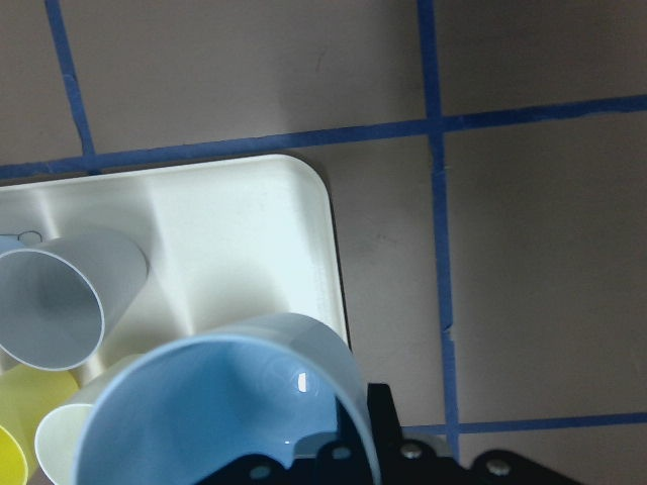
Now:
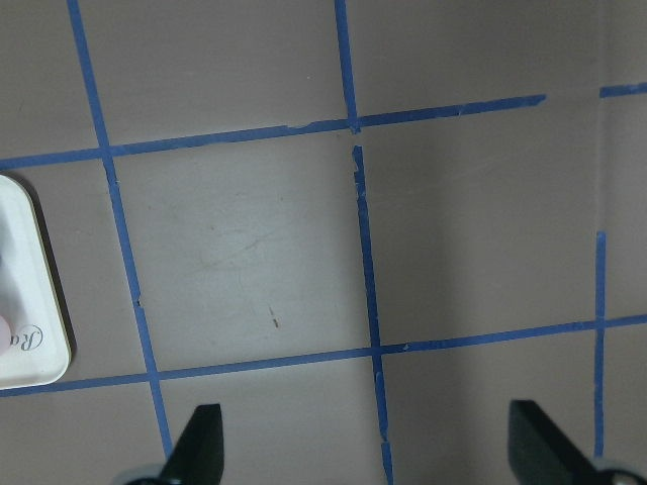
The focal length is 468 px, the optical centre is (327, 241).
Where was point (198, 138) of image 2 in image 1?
[577, 105]
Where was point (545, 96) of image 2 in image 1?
out of view
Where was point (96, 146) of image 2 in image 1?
[424, 116]
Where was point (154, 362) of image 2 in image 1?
[452, 410]
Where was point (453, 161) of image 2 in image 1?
out of view
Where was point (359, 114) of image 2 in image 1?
out of view
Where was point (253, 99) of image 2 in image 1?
out of view
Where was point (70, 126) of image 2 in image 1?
[390, 86]
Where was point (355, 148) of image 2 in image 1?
out of view
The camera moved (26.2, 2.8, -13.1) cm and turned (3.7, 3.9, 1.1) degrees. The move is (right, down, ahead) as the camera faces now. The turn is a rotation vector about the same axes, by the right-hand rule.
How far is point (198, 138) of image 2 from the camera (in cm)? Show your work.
Same point in image 1: (577, 105)
Lens distortion: small
Corrected for the turn = (577, 105) rotated by (-3.7, -3.9, -1.1) degrees = (532, 137)
Parallax in x = 532 - 198 = 334 px
Pixels from centre = 532 - 327 = 205 px
Depth = (focal length × move right - pixels from centre × move ahead) / parallax = (468 × 26.2 - 205 × (-13.1)) / 334 = (12261.6 - (-2685.5)) / 334 = 14947.1 / 334 = 44.8 cm
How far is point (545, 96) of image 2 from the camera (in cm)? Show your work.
Same point in image 1: out of view, so can't triangulate
Depth by eye ≈ 44.6 cm
